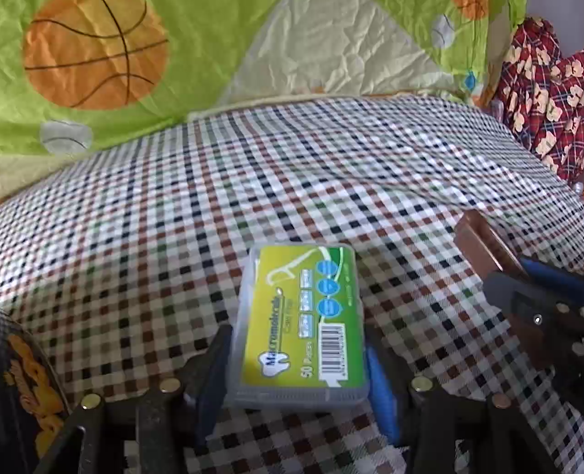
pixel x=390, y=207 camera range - 19.3 cm
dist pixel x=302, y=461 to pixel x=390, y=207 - 16.8 cm
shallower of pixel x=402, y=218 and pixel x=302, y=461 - pixel x=302, y=461
